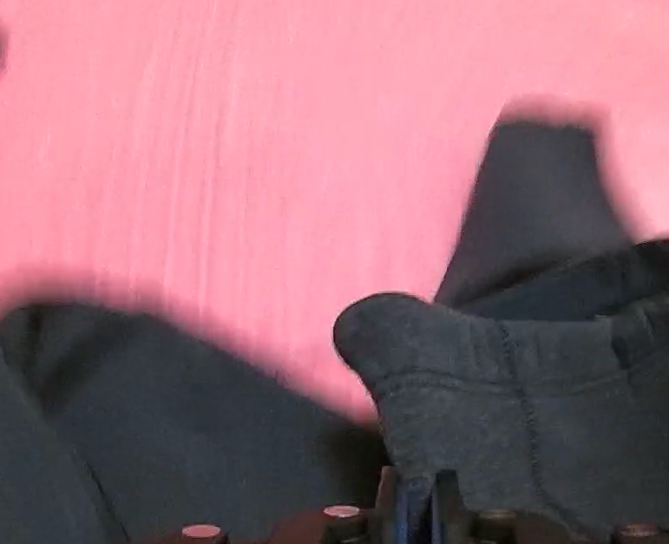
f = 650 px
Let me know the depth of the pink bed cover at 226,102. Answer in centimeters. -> 30.3 cm
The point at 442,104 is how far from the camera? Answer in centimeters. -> 31.7 cm
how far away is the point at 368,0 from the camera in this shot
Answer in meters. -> 0.357 m
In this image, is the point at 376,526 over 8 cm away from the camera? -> yes
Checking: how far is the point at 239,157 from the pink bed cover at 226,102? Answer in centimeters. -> 3.6 cm
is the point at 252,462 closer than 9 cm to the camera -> no
